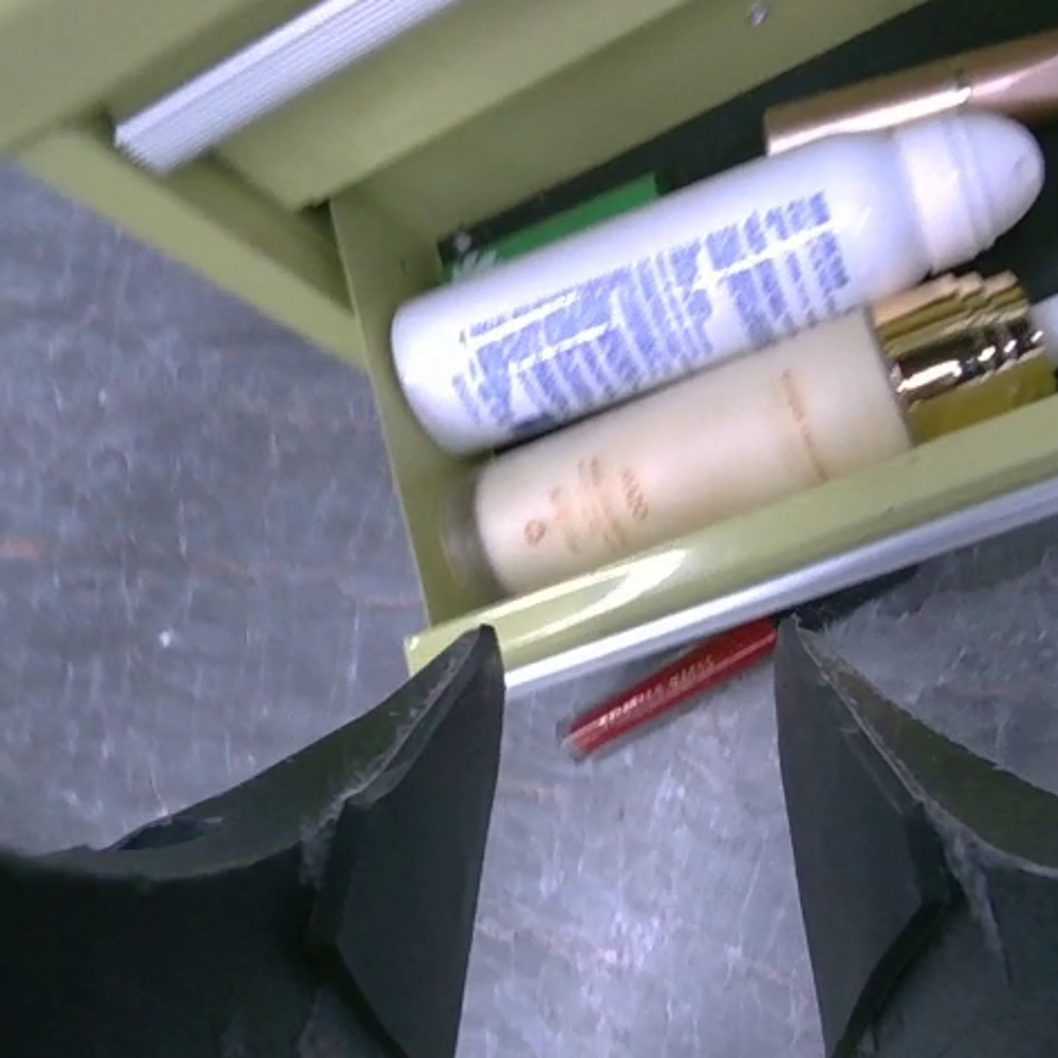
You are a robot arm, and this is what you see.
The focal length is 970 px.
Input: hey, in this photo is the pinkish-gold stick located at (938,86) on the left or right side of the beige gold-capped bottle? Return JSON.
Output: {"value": "right"}
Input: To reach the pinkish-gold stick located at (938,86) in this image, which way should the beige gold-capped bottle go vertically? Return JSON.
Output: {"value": "up"}
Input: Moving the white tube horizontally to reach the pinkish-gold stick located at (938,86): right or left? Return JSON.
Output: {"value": "right"}
